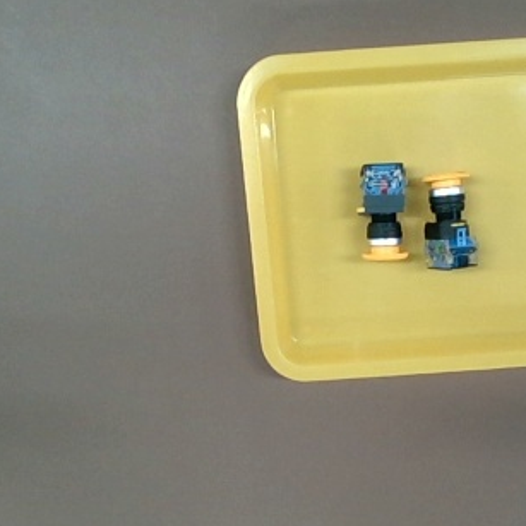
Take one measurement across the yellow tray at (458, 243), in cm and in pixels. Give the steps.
Physical span ≈ 26.3 cm
Edge pixels: (446, 45), (467, 368)
Apparent span = sqrt((467 - 446)^2 + (368 - 45)^2) = 324 px
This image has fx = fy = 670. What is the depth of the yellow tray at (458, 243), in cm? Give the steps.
Depth = focal length * physical span / apparent span = 670 * 26.3 / 324 = 54.4 cm
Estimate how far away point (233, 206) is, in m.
0.560
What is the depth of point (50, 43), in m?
0.528
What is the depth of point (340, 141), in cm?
55.0
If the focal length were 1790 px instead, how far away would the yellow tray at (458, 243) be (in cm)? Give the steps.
Depth = focal length * physical span / apparent span = 1790 * 26.3 / 324 = 145.3 cm
